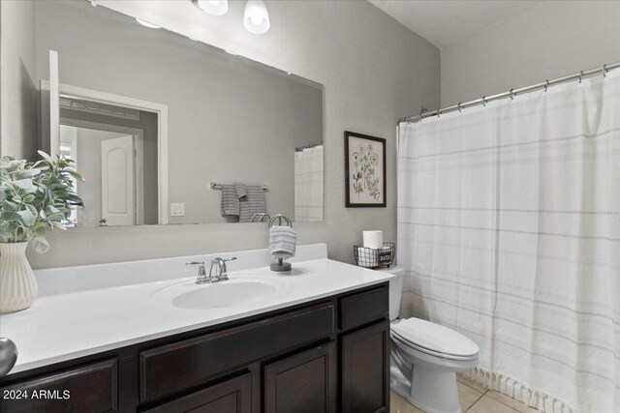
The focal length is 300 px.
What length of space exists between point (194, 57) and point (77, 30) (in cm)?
45

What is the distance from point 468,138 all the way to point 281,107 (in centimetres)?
125

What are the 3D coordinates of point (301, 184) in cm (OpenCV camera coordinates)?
(-5, -14, 182)

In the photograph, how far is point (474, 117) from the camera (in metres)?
1.96

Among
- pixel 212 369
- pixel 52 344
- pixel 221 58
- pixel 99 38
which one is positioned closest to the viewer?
pixel 52 344

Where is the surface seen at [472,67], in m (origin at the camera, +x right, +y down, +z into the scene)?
(1.42, -1.22, 2.61)

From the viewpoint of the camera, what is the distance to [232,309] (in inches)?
38.5

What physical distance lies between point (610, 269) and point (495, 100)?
1108mm

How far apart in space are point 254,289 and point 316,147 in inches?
37.5

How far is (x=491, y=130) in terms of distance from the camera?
1.88 metres

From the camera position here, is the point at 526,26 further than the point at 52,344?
Yes

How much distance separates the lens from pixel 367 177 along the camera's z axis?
217cm

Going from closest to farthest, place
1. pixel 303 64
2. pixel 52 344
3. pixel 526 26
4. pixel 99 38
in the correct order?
pixel 52 344
pixel 99 38
pixel 303 64
pixel 526 26

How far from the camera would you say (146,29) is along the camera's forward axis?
133cm

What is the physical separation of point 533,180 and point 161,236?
2017mm

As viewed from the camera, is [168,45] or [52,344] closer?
[52,344]

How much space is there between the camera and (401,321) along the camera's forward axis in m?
1.92

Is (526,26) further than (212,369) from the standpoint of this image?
Yes

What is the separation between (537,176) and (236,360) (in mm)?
1825

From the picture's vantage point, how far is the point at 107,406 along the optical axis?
76 centimetres

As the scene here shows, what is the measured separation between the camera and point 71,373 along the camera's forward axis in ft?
2.33

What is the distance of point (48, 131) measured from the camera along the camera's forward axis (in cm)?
115

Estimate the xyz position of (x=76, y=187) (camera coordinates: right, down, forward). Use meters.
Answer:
(-0.93, -0.08, 1.19)
